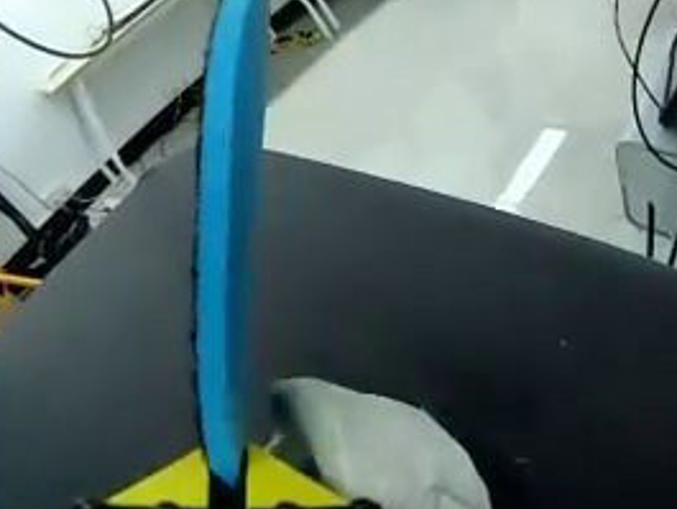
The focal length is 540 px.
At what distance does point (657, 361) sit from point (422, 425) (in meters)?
0.13

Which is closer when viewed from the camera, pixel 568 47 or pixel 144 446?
pixel 144 446

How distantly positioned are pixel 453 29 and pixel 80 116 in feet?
6.64

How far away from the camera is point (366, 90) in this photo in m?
2.23

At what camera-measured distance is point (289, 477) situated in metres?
0.10

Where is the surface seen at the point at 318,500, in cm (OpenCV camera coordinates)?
(-0.2, 4.4, 9.0)

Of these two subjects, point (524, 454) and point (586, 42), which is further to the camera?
point (586, 42)

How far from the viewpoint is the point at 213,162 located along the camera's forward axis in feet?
0.27

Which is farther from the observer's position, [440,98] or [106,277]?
[440,98]

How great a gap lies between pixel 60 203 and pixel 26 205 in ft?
0.66

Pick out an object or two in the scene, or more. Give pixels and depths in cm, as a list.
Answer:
- insole (231,218): 8.3 cm
- shoe (415,469): 12.9 cm

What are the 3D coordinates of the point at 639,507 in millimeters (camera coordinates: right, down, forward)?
(121, 92, 166)

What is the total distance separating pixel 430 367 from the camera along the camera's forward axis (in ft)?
0.85

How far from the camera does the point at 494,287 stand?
10.87 inches

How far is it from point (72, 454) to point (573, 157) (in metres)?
1.41

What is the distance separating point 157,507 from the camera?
0.260 feet

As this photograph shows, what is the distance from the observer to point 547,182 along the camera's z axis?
4.481ft

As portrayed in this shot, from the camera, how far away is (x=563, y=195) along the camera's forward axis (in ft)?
4.30
